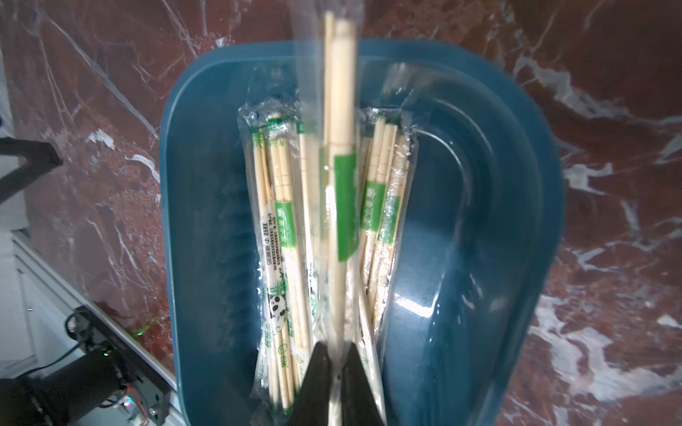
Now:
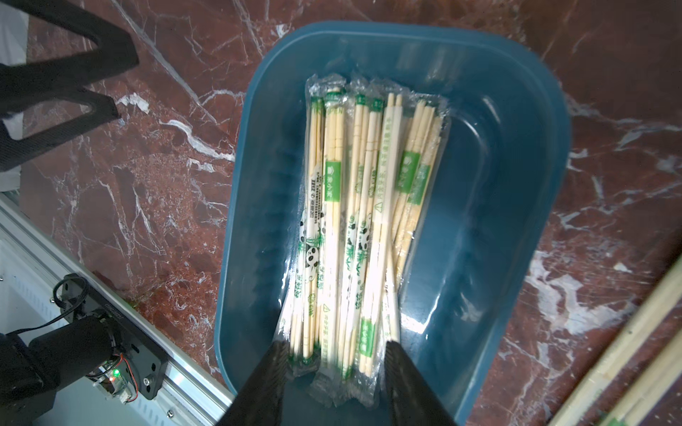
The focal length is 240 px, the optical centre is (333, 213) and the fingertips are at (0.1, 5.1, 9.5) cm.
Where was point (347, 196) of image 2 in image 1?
[305, 239]
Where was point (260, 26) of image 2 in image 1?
[200, 42]
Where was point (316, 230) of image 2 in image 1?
[277, 277]
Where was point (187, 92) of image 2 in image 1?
[143, 124]
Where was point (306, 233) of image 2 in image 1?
[267, 281]
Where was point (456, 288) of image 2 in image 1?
[444, 342]
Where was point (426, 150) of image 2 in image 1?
[392, 179]
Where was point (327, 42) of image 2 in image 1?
[238, 68]
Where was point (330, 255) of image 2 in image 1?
[295, 304]
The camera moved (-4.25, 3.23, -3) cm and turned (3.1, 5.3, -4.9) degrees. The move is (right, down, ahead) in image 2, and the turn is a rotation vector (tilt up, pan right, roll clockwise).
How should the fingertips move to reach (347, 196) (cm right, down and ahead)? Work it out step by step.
In image 1: (305, 239)
Lens distortion: small
With the camera's turn undone = (305, 239) rotated by (-3.1, -5.3, 4.9) degrees = (279, 249)
Disparity in x = 279 - 347 = -68 px
Pixels from centre = 279 - 333 = -54 px
Depth = (focal length * move right - pixels from centre * move ahead) / disparity = (240 * (-4.25) - (-54) * (-3)) / (-68) = (-1020 - 162) / (-68) = -1182 / (-68) = 17.4 cm
Right of the camera = (x - centre x) * depth / focal length = (347 - 333) * 17.4 / 240 = 1.0 cm
Down from the camera = (y - centre y) * depth / focal length = (196 - 213) * 17.4 / 240 = -1.2 cm
Offset = (right, down, depth) - fingertips = (1.0, -1.2, 17.4) - (0.1, 5.1, 9.5) = (0.9, -6.3, 7.9) cm
Between the fingers? no
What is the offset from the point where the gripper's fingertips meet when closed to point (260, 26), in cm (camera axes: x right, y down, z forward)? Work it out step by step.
In image 1: (200, 42)
Lens distortion: small
With the camera's turn undone = (200, 42) rotated by (-3.1, -5.3, 4.9) degrees = (190, 41)
Disparity in x = 190 - 260 = -70 px
Pixels from centre = 190 - 333 = -143 px
Depth = (focal length * move right - pixels from centre * move ahead) / disparity = (240 * (-4.25) - (-143) * (-3)) / (-70) = (-1020 - 429) / (-70) = -1449 / (-70) = 20.7 cm
Right of the camera ≈ -6.3 cm
Down from the camera ≈ -15.2 cm
Offset = (right, down, depth) - fingertips = (-6.3, -15.2, 20.7) - (0.1, 5.1, 9.5) = (-6.4, -20.3, 11.2) cm
Between the fingers? no
